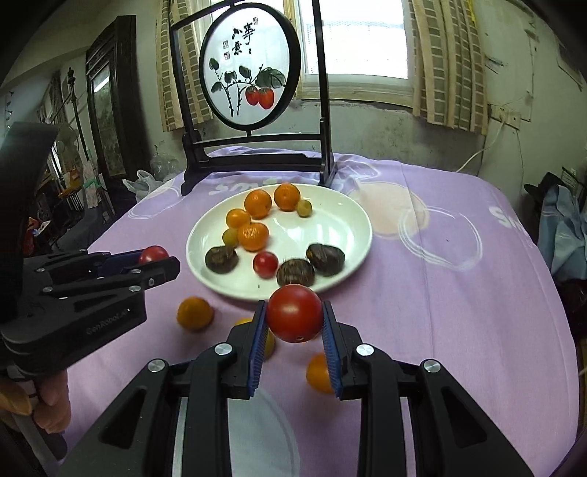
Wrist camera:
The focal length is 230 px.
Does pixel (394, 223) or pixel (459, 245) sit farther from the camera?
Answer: pixel (394, 223)
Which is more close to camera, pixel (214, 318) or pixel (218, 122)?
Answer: pixel (214, 318)
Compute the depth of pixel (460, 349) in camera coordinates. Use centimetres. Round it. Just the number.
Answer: 17
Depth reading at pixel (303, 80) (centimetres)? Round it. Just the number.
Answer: 85
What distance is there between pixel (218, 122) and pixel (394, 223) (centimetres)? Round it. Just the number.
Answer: 115
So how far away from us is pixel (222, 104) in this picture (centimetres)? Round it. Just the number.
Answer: 43
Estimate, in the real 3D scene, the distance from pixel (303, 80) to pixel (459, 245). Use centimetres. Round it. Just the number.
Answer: 101
